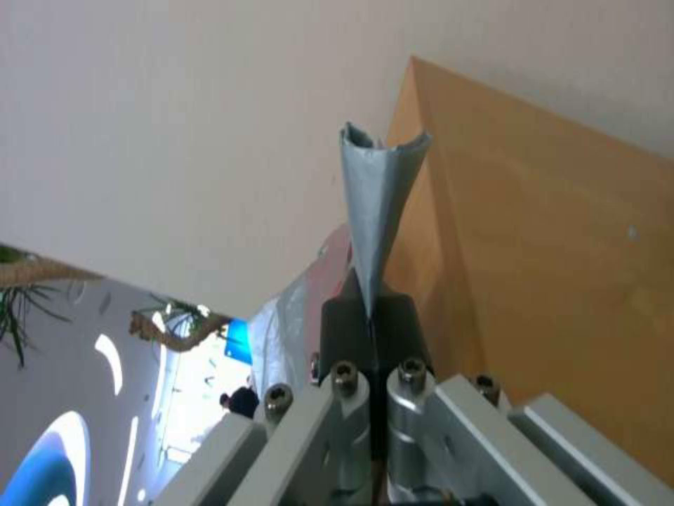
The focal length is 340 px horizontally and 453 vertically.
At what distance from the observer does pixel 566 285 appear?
189 millimetres

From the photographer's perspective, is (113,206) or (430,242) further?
(113,206)

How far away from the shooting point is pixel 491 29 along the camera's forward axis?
369 mm

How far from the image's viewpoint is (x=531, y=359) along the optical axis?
0.148 meters

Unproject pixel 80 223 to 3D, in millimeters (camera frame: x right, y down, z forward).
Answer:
(-422, -38, 555)

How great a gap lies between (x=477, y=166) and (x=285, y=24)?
0.843 feet

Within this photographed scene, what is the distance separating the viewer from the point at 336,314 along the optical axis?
0.396ft

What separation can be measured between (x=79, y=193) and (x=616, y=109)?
737 mm

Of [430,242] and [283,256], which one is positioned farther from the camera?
[283,256]

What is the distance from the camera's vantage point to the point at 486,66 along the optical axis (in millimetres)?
387

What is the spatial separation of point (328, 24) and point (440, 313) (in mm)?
312

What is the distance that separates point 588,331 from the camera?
171 mm

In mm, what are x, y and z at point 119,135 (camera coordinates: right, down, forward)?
(-304, -123, 472)

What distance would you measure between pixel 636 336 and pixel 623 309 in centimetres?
1.5

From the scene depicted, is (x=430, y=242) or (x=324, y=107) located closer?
(x=430, y=242)

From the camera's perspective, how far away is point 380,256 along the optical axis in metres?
0.114

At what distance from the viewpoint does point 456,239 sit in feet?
0.611
